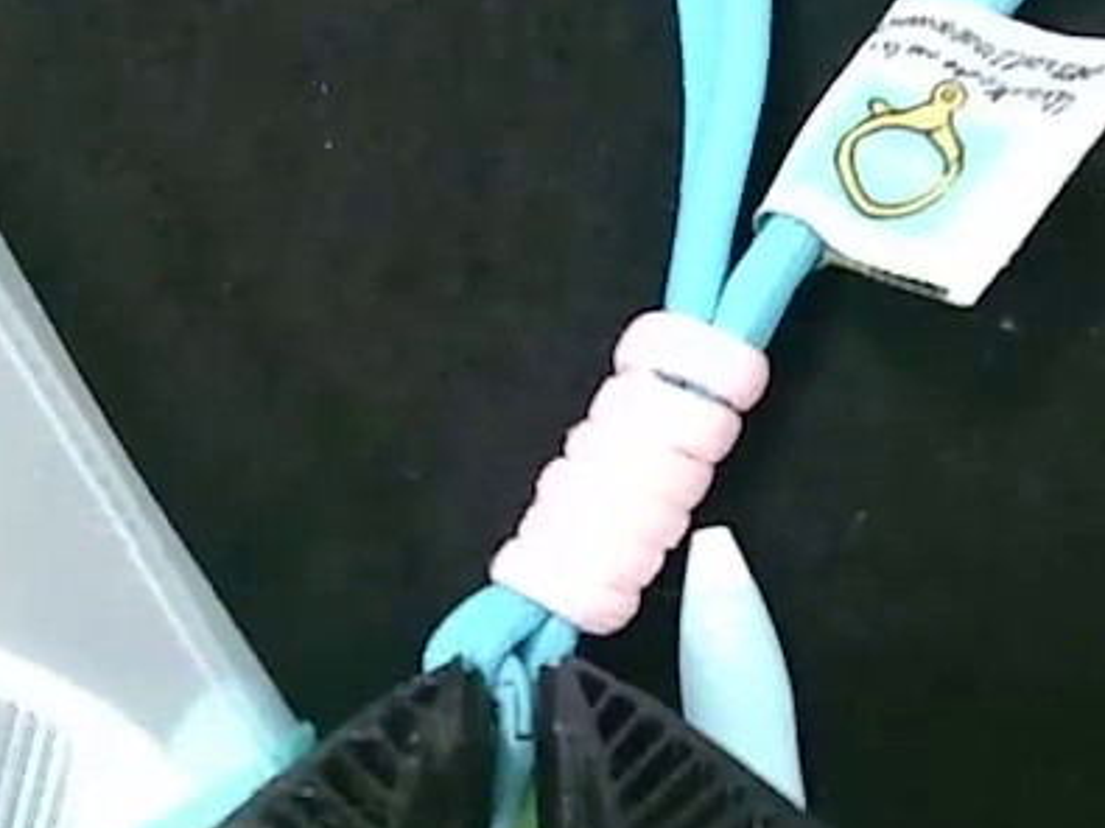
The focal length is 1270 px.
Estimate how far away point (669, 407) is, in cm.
13.2
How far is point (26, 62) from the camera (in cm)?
14.2
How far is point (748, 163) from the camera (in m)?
0.139
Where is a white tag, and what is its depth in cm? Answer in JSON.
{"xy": [946, 132], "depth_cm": 13.6}
